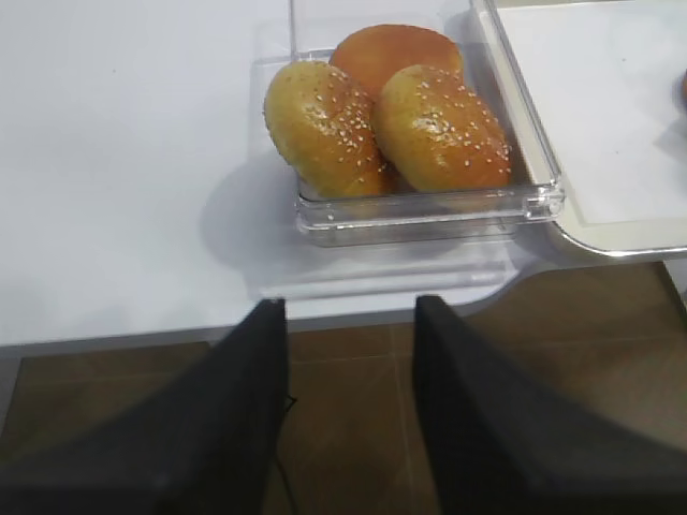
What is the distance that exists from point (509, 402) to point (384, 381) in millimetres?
1025

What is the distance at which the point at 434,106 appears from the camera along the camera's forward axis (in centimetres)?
25.6

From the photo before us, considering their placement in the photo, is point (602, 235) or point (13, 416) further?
point (13, 416)

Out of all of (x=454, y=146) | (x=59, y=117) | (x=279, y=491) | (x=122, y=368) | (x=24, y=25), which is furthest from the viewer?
(x=122, y=368)

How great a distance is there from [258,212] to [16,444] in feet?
3.298

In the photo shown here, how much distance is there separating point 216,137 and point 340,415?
78.7 cm

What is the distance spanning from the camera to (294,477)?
96.9cm

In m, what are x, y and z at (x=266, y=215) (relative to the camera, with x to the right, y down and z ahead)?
(-0.048, -0.011, 0.323)

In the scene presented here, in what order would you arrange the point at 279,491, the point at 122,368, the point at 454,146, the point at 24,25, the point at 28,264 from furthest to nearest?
1. the point at 122,368
2. the point at 279,491
3. the point at 24,25
4. the point at 28,264
5. the point at 454,146

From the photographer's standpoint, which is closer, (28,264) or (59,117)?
(28,264)

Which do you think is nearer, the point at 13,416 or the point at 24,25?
the point at 24,25

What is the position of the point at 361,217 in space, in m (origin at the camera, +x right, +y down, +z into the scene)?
(0.008, -0.008, 0.263)

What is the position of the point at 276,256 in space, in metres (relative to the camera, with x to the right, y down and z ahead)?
(-0.040, 0.014, 0.305)

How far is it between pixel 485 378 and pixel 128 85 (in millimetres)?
394

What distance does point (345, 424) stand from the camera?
39.94 inches

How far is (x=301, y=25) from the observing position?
0.436 meters

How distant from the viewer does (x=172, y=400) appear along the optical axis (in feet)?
0.241

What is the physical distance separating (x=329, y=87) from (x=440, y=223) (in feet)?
0.293

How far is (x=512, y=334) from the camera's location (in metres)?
1.104

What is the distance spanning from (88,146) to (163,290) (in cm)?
13.8

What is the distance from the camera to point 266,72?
40.3 cm

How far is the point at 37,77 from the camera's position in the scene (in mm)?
413

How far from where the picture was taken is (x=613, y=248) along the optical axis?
27.7cm
